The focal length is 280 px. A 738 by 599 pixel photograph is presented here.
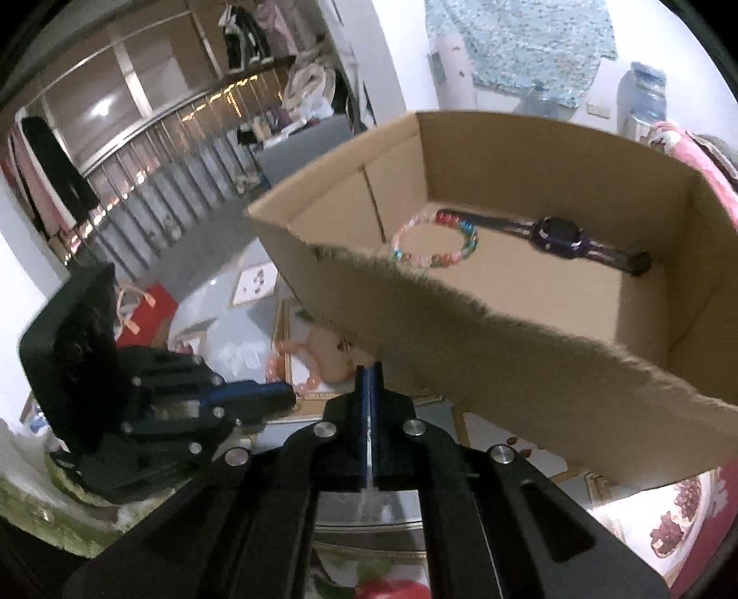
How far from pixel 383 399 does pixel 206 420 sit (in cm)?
10.7

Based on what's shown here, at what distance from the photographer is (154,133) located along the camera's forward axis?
58.20 inches

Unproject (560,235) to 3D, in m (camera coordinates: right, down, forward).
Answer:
(0.177, -0.063, 0.208)

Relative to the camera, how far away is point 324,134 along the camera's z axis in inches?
53.72

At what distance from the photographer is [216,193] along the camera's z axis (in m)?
2.114

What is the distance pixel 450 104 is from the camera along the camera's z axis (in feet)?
5.215

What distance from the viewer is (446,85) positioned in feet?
4.872

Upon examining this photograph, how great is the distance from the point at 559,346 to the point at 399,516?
131mm

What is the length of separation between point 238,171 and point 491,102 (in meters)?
2.181

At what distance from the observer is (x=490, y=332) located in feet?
0.275

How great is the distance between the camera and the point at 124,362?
0.145 m

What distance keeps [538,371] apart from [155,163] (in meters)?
2.613

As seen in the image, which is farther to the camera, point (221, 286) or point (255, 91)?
point (255, 91)

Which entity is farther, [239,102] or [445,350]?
[239,102]

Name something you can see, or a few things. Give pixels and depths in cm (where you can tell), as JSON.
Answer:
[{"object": "purple watch", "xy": [565, 237], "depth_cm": 20.4}, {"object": "multicoloured bead bracelet", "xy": [436, 241]}, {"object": "railing", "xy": [162, 152], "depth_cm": 161.0}]

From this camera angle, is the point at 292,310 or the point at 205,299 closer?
the point at 292,310

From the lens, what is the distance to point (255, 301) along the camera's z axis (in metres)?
0.290

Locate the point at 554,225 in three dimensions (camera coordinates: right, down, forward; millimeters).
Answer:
(178, -76, 218)
